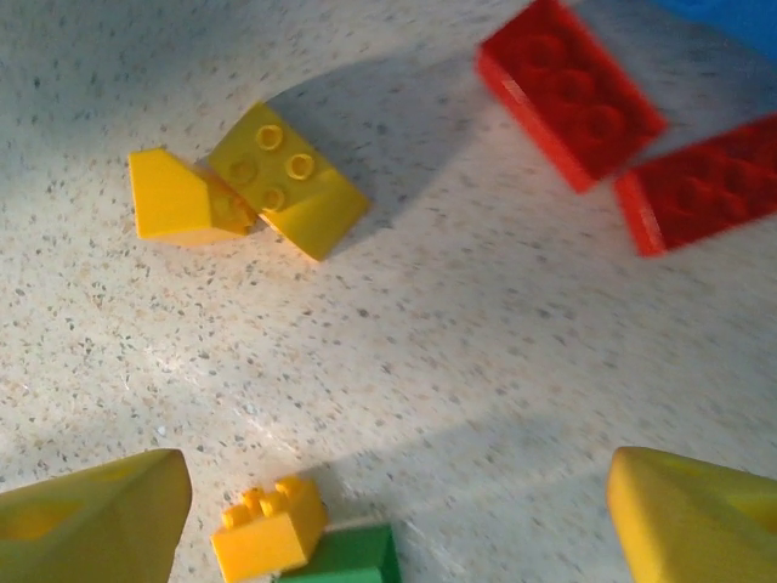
Q1. For someone being photographed and looking back at this camera, is the orange brick near <270, 528> on their right or left?
a) right b) left
A1. a

Q2. Is 'go right' good advice for getting the gripper to the orange brick near <270, 528>, judging by the camera view?
a) no b) yes
A2. a

